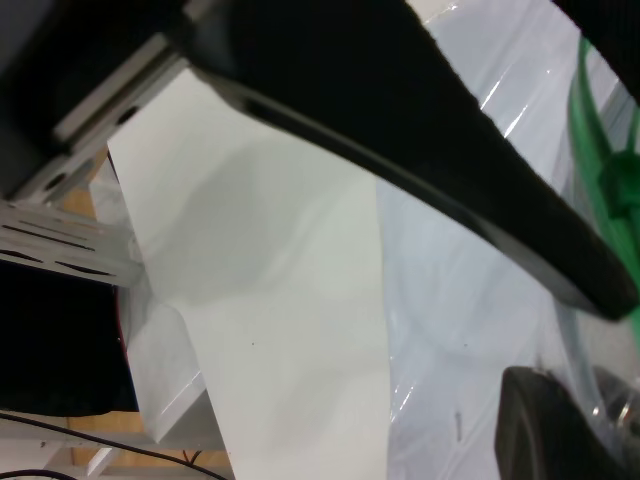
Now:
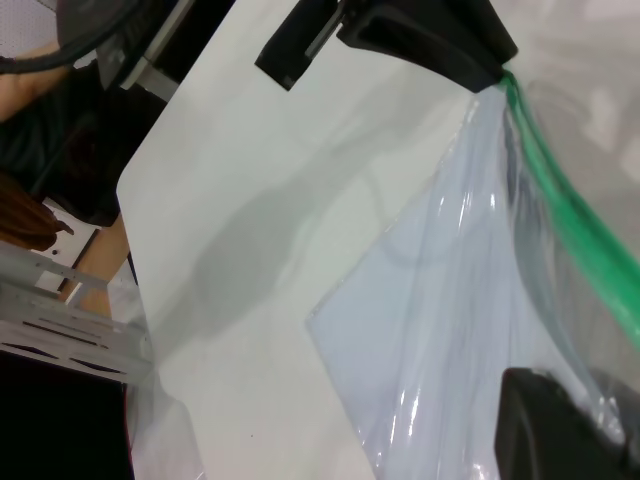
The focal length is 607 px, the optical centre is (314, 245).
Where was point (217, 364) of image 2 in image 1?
[211, 269]
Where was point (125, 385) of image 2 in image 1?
[116, 287]
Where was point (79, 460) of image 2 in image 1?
[74, 361]
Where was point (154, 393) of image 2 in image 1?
[146, 295]
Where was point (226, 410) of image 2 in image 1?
[223, 318]
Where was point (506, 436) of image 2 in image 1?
on the gripper
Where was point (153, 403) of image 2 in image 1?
[145, 304]
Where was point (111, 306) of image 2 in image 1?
[95, 207]
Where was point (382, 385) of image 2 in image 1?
[396, 292]
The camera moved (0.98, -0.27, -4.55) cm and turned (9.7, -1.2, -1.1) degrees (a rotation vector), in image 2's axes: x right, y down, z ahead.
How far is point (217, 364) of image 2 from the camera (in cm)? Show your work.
In image 1: (211, 269)
Lens distortion: small
Corrected for the turn = (211, 269) rotated by (-9.7, 1.2, 1.1) degrees = (221, 371)
Parallax in y = 371 - 364 = 7 px, too small to triangulate
Depth ≈ 51.3 cm
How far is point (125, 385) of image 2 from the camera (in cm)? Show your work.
In image 1: (116, 287)
Lens distortion: small
Corrected for the turn = (116, 287) rotated by (-9.7, 1.2, 1.1) degrees = (123, 388)
Parallax in y = 388 - 385 = 3 px, too small to triangulate
Depth ≈ 129.0 cm
